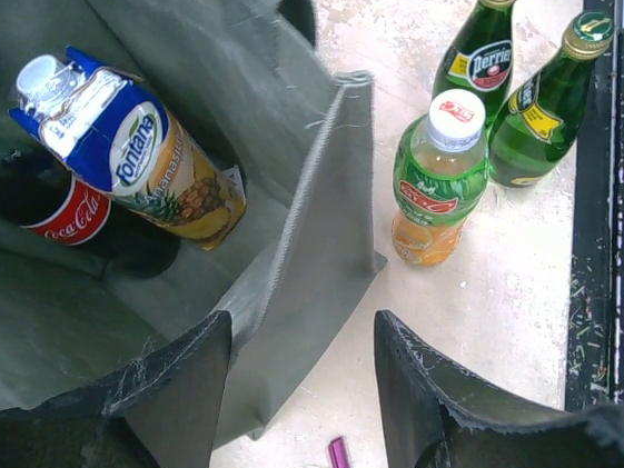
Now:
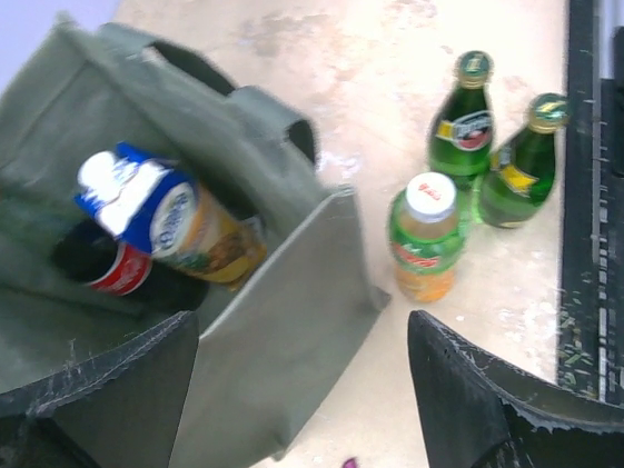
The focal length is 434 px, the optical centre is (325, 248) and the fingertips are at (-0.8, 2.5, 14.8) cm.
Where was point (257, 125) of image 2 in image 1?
out of view
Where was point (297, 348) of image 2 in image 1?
[282, 309]
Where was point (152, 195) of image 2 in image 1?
[110, 111]
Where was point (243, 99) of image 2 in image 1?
out of view
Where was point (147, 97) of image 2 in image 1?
out of view
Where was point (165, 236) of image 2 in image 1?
[127, 168]
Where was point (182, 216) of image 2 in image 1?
[148, 145]
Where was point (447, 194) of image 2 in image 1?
[477, 114]
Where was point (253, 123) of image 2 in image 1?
out of view
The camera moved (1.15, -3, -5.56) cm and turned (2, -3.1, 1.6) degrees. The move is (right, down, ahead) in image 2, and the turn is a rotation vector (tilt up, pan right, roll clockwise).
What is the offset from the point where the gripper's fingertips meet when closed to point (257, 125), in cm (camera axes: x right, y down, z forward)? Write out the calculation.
Match in image 1: out of view, so can't triangulate
Estimated depth ≈ 22.8 cm
Right of the camera = (x - centre x) · depth / focal length = (257 - 325) · 22.8 / 434 = -3.6 cm
Down from the camera = (y - centre y) · depth / focal length = (125 - 248) · 22.8 / 434 = -6.5 cm
Offset = (right, down, depth) - fingertips = (-3.6, -6.5, 22.8) - (-0.8, 2.5, 14.8) = (-2.8, -9.0, 8.0) cm
Between the fingers? no
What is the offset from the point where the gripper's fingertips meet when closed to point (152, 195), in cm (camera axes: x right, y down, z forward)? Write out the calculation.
Match in image 1: (110, 111)
Lens distortion: small
Without the rotation = (110, 111) rotated by (-2, 3.1, -1.6) degrees = (137, 136)
Disparity in y = 136 - 195 = -59 px
Pixels from centre = 136 - 248 = -112 px
Depth = (focal length · move down - pixels from centre · move ahead) / disparity = (434 · (-3) - (-112) · (-5.56)) / (-59) = (-1302 - 622.72) / (-59) = -1924.72 / (-59) = 32.6 cm
Right of the camera = (x - centre x) · depth / focal length = (152 - 325) · 32.6 / 434 = -13.0 cm
Down from the camera = (y - centre y) · depth / focal length = (195 - 248) · 32.6 / 434 = -4.0 cm
Offset = (right, down, depth) - fingertips = (-13.0, -4.0, 32.6) - (-0.8, 2.5, 14.8) = (-12.2, -6.5, 17.8) cm
Between the fingers? no
